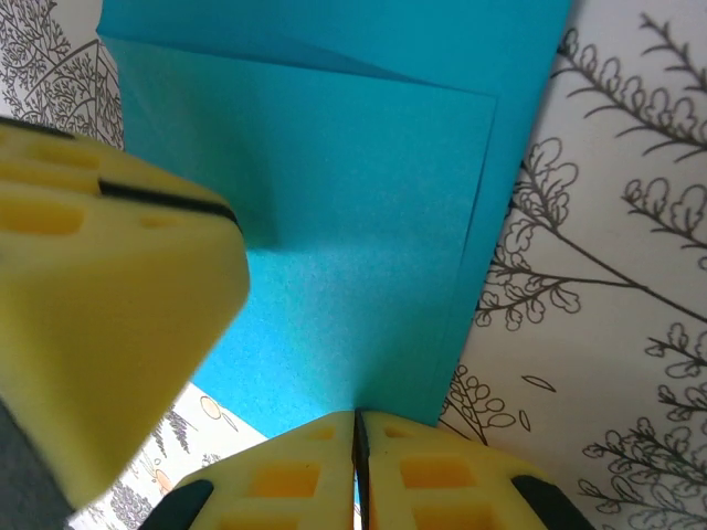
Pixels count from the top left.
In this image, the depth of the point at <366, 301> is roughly 8 cm.
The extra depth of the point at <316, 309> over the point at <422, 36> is 3 cm.
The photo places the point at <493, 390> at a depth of 7 cm.
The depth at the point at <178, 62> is 9 cm.
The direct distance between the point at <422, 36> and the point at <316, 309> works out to 5 cm.
